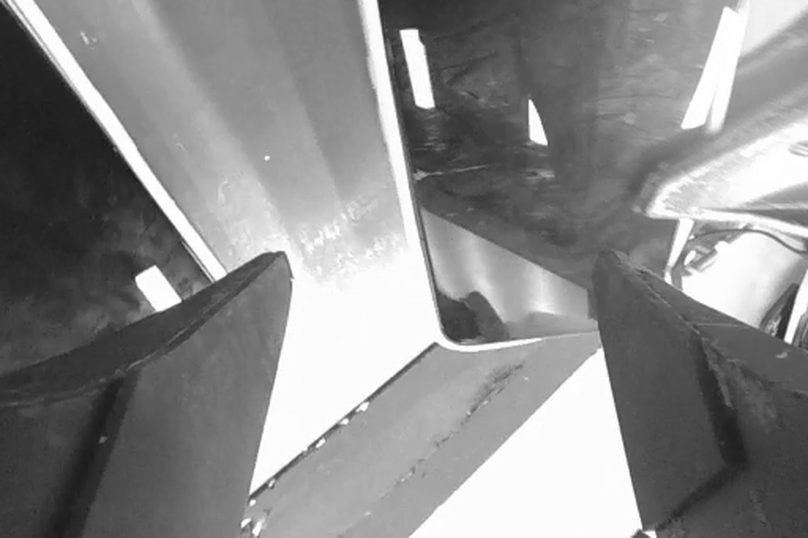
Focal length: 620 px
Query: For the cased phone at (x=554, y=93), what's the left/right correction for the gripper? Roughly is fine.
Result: Roughly 1in to the right for the cased phone at (x=554, y=93).
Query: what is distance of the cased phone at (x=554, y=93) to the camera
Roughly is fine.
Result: Somewhere near 5in.
